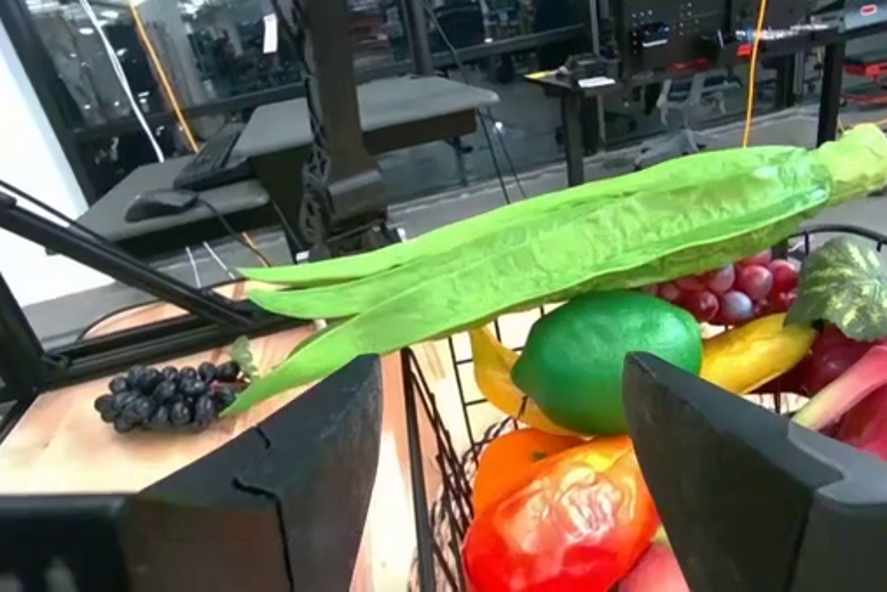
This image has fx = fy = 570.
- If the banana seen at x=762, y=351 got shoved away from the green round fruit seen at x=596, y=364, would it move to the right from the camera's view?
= yes
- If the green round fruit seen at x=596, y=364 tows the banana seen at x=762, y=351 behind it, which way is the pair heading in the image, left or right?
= left
